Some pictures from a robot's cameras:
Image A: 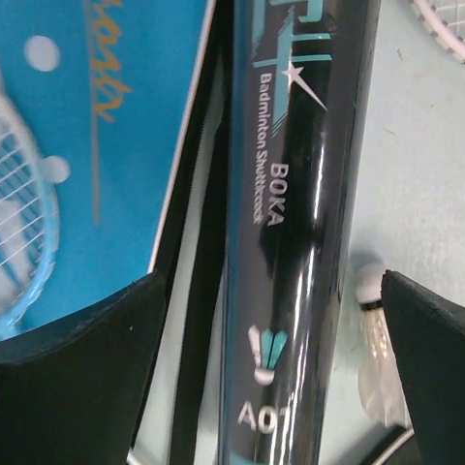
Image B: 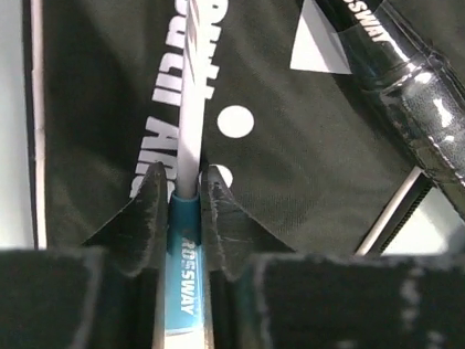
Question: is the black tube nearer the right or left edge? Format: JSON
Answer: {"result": "right"}

